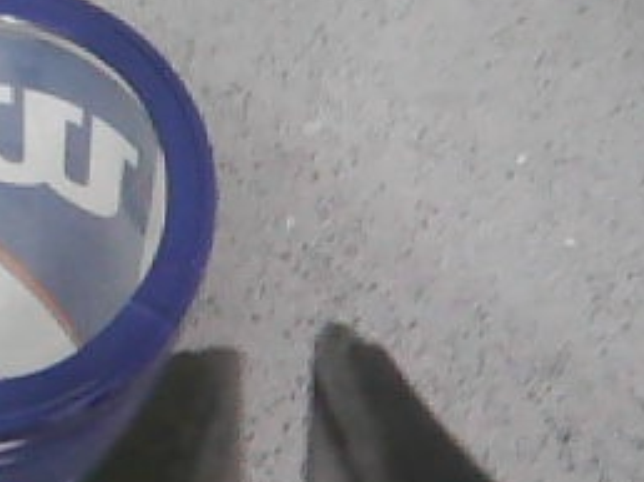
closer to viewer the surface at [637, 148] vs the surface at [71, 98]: The surface at [71, 98].
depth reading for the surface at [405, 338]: 0.406 meters.
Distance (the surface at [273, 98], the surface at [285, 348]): 0.091 meters.
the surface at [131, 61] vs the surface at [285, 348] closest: The surface at [131, 61].
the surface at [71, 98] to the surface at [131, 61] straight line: 0.012 meters.
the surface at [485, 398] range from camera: 0.405 meters.
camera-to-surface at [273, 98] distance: 0.430 meters.
